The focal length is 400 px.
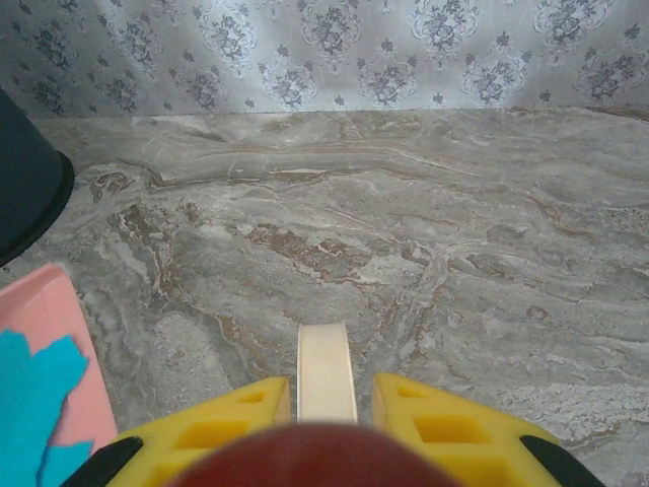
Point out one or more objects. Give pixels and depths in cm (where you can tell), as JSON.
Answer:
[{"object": "cyan scrap", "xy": [31, 396]}, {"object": "patterned wall", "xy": [325, 52], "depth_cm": 43.8}, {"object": "table", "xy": [406, 223], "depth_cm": 37.1}, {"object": "brush", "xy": [325, 369]}, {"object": "dustpan", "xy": [60, 332]}, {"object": "bin", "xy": [26, 184], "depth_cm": 41.1}]

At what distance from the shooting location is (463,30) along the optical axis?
39.9 cm

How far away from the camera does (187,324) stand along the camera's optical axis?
33.5cm

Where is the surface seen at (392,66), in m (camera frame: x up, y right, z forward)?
(0.198, 0.075, 0.439)

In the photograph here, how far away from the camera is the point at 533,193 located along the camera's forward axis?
0.37 meters

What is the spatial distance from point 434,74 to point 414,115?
0.05m

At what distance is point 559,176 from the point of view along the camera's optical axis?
1.256 ft

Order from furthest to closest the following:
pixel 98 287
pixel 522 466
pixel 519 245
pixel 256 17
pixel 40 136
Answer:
pixel 40 136, pixel 256 17, pixel 98 287, pixel 519 245, pixel 522 466

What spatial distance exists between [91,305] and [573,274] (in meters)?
0.42

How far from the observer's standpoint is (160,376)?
31.0 cm

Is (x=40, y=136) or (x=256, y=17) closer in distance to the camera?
(x=256, y=17)

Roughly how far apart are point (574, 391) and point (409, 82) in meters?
0.35

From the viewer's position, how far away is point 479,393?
27.2cm

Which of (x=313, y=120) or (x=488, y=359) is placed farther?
(x=313, y=120)

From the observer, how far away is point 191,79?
489 millimetres

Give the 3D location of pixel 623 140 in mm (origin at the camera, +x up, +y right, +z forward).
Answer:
(106, 303, 400)

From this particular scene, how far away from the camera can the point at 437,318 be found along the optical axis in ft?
1.02

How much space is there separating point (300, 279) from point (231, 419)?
0.28 metres
